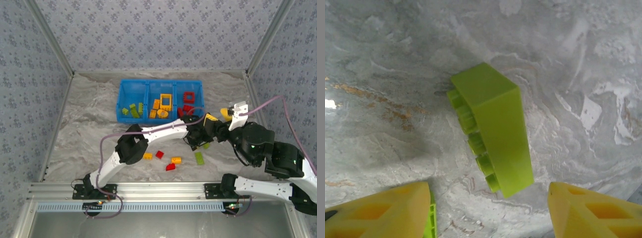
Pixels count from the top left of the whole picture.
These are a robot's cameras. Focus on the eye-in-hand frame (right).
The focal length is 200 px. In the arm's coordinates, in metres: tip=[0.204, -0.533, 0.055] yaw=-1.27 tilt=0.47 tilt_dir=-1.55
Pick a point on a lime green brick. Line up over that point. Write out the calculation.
Lime green brick: pixel (493, 134)
Where the gripper would land: (464, 151)
Offset right in the image ≈ 0.002 m
Offset up in the image ≈ 0.034 m
Image right, in the arm's axes = (cos(yaw), sin(yaw)) = (cos(-1.27), sin(-1.27)) = (0.296, -0.955)
Image up, in the arm's axes = (-sin(yaw), cos(yaw)) = (0.955, 0.296)
Move = offset right × image right + offset up × image up = 0.002 × (0.296, -0.955) + 0.034 × (0.955, 0.296) = (0.033, 0.008) m
Goal = tip + move = (0.204, -0.533) + (0.033, 0.008) = (0.237, -0.525) m
Distance to move = √(0.033² + 0.008²) = 0.034 m
Lined up before moving (within 0.02 m)? 0.034 ≥ 0.02, so no
